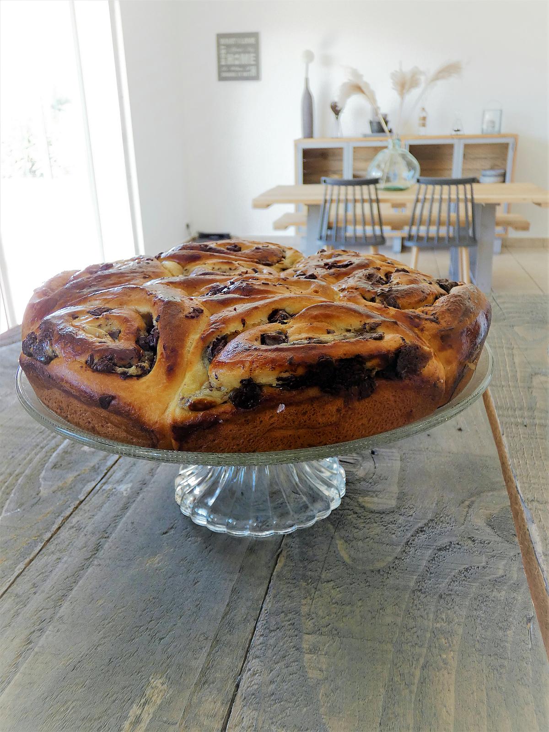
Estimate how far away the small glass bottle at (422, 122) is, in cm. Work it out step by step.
Edge pixels: (423, 106), (421, 134)
True span: about 22.9 cm
Span in pixels = sqrt((423 - 421)^2 + (134 - 106)^2) = 28 px
Focal length: about 590 px
Distance = focal length * true span / span in pixels = 590 * 22.9 / 28 = 482.5 cm
